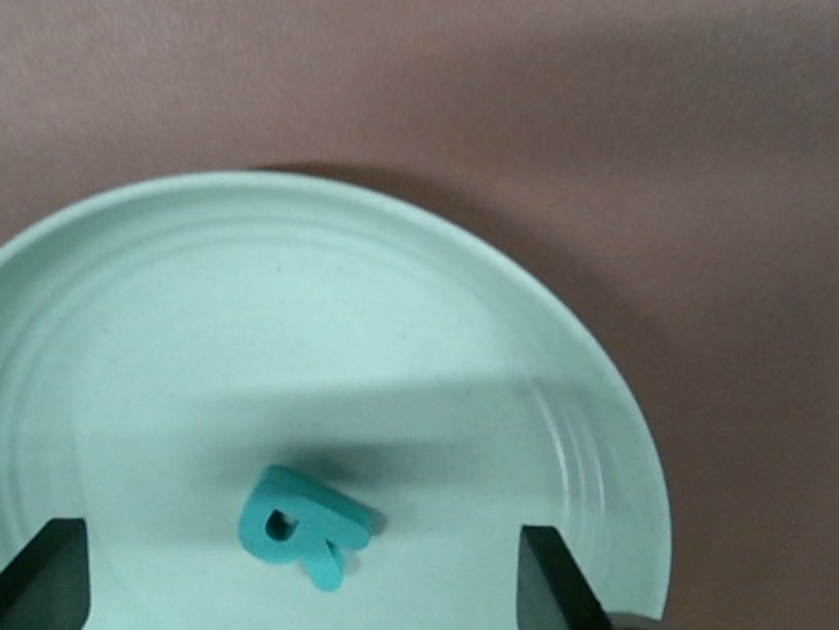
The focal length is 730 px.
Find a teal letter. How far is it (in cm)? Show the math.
Position in the image: (302, 525)
Opposite edges: (287, 562), (325, 486)
Span in the image = √((325 - 287)² + (562 - 486)²) = 85 px
Physical span ≈ 2.4 cm
Depth = focal length × physical span / span in the image = 730 × 2.4 / 85 = 20.6 cm
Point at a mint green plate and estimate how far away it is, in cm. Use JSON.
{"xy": [27, 374], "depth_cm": 19.8}
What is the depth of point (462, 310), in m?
0.181
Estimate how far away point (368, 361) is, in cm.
18.9
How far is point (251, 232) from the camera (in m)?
0.180
